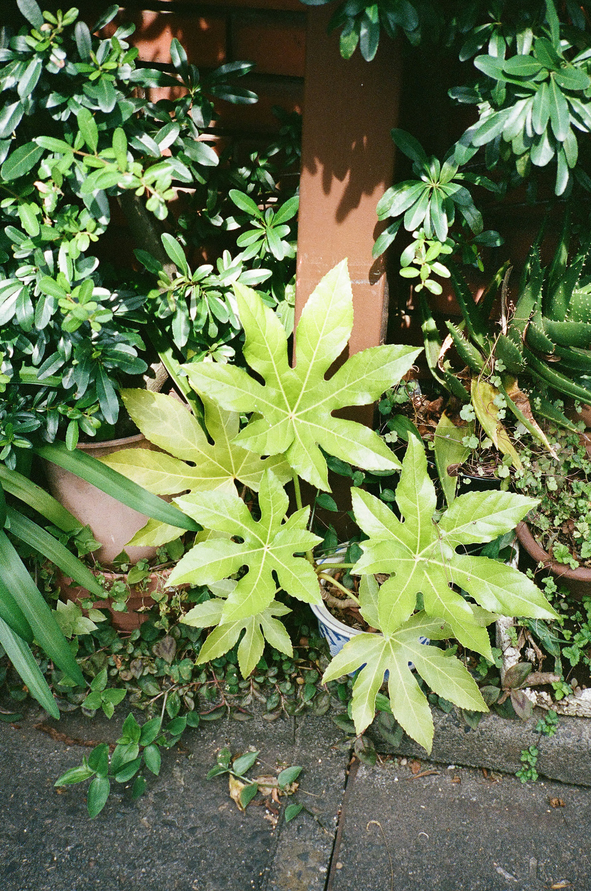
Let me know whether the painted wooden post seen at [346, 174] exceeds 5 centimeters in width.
Yes
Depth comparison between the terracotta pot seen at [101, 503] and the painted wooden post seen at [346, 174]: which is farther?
It's the terracotta pot.
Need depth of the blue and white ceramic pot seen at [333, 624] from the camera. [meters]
1.037 meters from the camera.
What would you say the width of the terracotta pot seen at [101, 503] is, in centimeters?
Around 20.3 centimeters, I'd say.
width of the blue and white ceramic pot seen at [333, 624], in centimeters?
It's about 16.0 centimeters across.
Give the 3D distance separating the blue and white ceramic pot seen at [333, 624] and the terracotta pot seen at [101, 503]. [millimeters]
My estimate is 401 millimeters.
